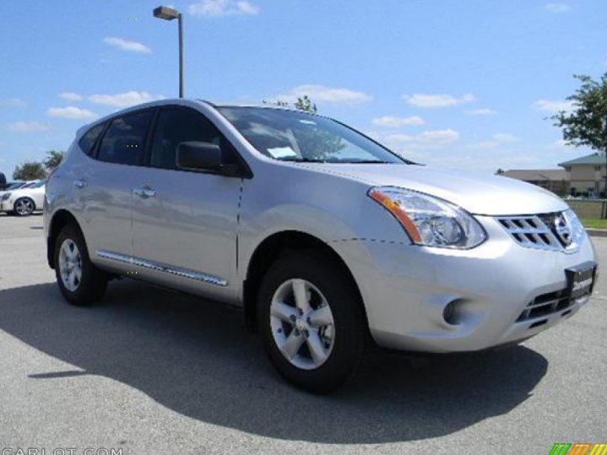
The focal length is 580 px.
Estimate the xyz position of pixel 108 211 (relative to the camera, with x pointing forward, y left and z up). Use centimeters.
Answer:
(486, 164, 14)

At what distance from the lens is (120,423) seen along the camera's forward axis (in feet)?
9.71

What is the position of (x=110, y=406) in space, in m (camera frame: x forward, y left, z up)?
(3.16, 1.06, -0.98)

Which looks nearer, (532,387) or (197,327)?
(532,387)

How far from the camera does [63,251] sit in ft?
18.2

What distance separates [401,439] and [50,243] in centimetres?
432

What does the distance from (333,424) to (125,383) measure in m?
1.35

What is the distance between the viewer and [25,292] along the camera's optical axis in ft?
20.6

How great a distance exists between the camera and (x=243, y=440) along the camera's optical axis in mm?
2798

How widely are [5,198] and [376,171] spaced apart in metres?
22.2

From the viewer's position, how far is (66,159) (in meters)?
5.69

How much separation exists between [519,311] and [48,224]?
4.67m

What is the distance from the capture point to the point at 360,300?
3.12 meters

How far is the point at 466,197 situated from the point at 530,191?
26.6 inches

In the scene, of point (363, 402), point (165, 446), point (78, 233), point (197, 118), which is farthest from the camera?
point (78, 233)

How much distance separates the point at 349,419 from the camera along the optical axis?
3.03m

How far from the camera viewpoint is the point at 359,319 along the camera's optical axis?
10.1 feet

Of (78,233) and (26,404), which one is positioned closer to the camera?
(26,404)

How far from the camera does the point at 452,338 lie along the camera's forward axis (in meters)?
2.89

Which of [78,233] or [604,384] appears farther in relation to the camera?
[78,233]

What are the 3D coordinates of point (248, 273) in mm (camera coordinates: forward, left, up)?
(3620, 343, -290)

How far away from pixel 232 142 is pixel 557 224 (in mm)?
2081

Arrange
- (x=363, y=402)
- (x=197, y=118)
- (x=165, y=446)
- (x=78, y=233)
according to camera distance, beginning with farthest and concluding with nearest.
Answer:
1. (x=78, y=233)
2. (x=197, y=118)
3. (x=363, y=402)
4. (x=165, y=446)
